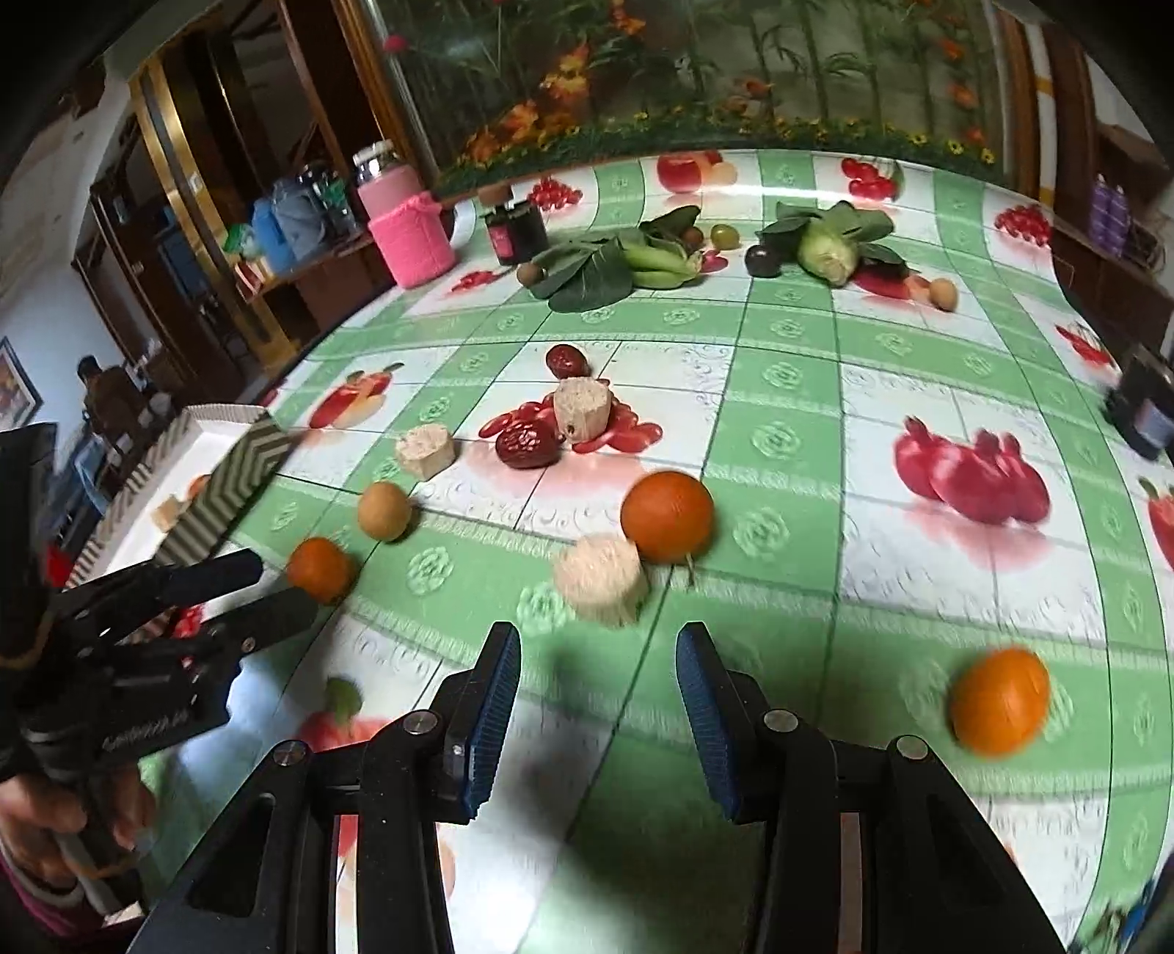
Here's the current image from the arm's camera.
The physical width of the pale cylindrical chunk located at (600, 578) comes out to 2.7 cm.
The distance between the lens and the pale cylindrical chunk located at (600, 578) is 13.9 cm.
